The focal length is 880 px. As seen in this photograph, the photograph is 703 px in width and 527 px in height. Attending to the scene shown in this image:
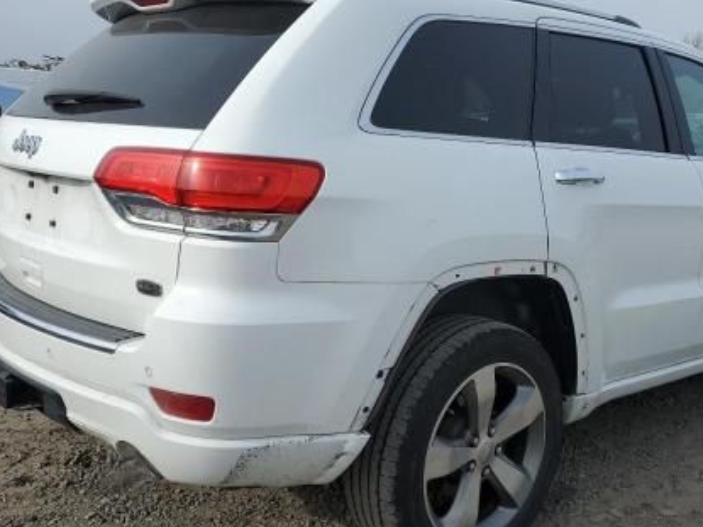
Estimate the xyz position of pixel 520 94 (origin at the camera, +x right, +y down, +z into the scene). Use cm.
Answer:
(57, -57, 292)

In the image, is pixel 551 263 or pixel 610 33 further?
pixel 610 33

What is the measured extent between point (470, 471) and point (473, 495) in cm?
7

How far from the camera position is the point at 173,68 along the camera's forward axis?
2604 mm

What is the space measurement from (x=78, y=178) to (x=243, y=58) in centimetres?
57

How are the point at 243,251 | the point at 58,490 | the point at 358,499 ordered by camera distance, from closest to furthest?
the point at 243,251 < the point at 358,499 < the point at 58,490

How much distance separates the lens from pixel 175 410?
2304mm

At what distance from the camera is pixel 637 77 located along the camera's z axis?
343cm

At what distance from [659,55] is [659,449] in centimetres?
172

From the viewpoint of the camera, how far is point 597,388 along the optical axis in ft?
10.3

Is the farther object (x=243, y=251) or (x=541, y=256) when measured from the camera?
(x=541, y=256)

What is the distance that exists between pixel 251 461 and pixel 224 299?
45 cm

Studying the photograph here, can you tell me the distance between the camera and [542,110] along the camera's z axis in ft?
9.73

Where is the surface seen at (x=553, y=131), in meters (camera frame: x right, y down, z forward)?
(0.69, -0.45, 2.96)

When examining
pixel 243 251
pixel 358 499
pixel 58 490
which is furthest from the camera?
pixel 58 490

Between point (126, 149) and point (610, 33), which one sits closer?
point (126, 149)

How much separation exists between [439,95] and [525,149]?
368mm

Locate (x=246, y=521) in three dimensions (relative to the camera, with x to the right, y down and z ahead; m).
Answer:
(-0.36, 0.89, 3.12)

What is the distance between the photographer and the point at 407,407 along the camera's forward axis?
98.2 inches

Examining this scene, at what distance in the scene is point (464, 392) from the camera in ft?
8.90

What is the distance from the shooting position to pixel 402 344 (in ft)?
8.06

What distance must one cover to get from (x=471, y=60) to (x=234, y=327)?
1.21 meters

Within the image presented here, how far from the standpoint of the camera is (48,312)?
8.91ft
